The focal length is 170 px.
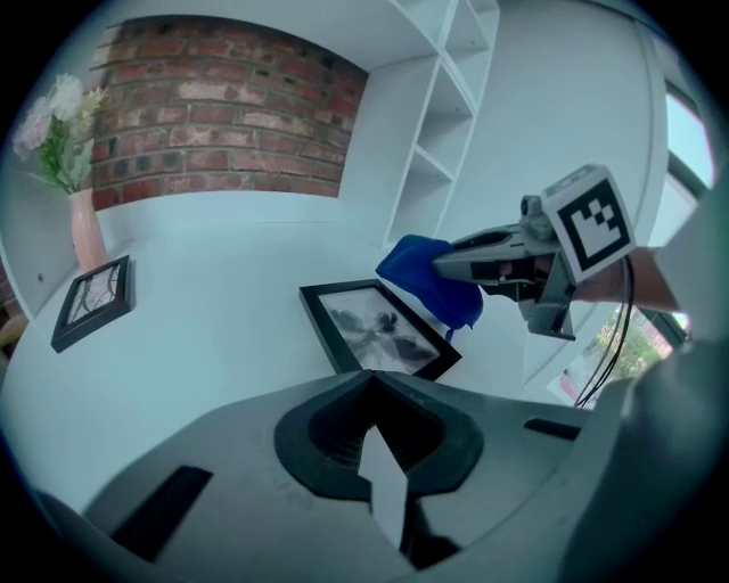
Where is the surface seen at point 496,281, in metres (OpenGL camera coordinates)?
(0.121, 0.007, -0.140)

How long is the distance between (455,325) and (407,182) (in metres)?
0.595

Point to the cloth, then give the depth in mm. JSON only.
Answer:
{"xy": [428, 280], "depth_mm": 193}

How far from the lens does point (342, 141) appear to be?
466 mm

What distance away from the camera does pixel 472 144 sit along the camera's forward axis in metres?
0.613

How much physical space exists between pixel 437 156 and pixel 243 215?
62.6cm

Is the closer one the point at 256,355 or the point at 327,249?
the point at 256,355

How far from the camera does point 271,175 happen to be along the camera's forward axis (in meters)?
0.399

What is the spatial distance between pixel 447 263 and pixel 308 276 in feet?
0.584

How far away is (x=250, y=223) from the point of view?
1.189ft

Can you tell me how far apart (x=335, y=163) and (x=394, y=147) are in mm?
268

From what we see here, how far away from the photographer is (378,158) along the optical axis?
361mm

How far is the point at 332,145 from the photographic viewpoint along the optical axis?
17.85 inches

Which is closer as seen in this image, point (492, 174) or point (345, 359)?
point (345, 359)

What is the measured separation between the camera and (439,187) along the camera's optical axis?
1.678ft

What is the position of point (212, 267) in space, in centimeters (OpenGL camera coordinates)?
(-21.4, 3.1, -18.9)

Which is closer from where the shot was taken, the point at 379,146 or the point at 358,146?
the point at 379,146

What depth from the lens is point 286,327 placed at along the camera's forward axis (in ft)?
0.491
